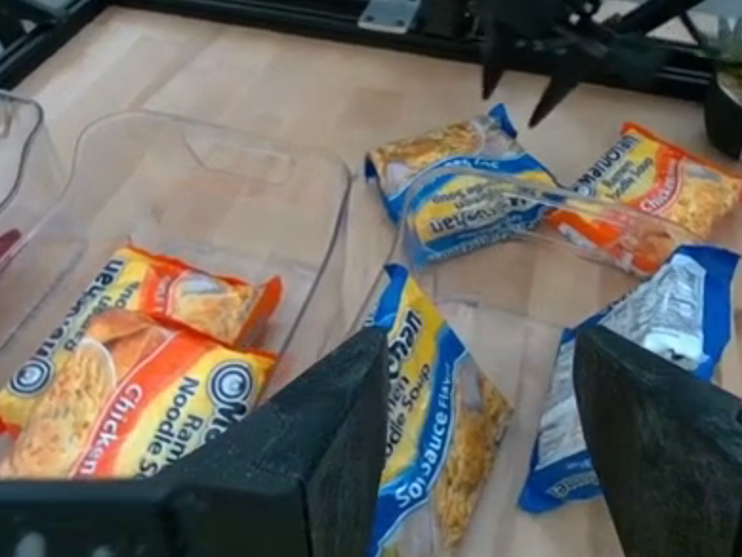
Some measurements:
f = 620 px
With columns numbered from the right edge, is the column shift that would bring the orange Maruchan packet seen at (153,388) to the centre negative or positive?
(1) negative
(2) positive
(1) negative
If the blue-and-yellow packet seen at (468,210) is handed over to where the orange Maruchan packet seen at (153,388) sits, which way does it travel in the image, left or right?
(1) left
(2) right
(1) left
